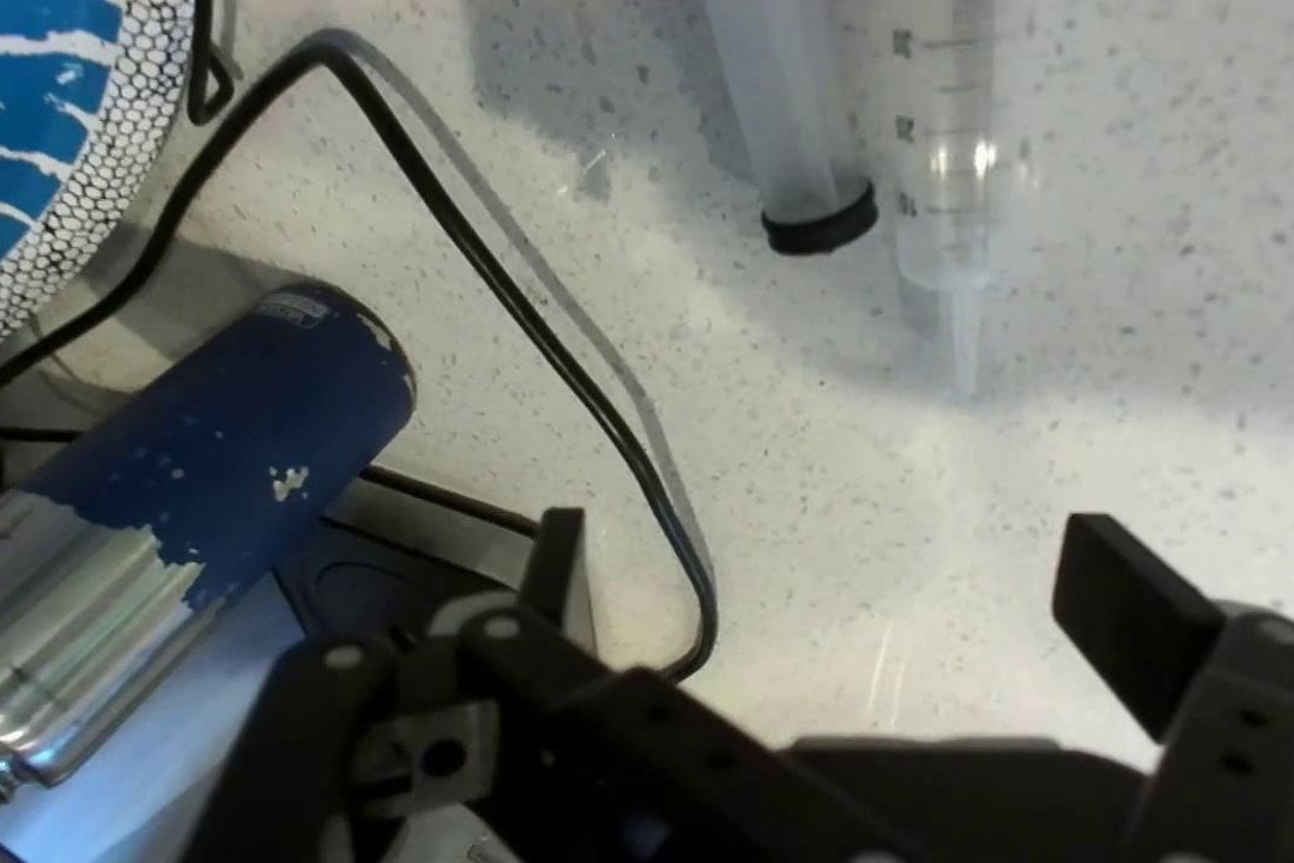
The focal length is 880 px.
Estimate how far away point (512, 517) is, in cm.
38.9
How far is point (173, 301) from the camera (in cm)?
39.5
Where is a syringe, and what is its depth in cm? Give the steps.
Location: (950, 163)
Opposite edges: (901, 197), (989, 196)
Span in pixels = √((989 − 901)² + (197 − 196)²) = 88 px
Actual span ≈ 2.1 cm
Distance = focal length × actual span ÷ span in pixels = 880 × 2.1 ÷ 88 = 21.0 cm
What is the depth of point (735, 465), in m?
0.31
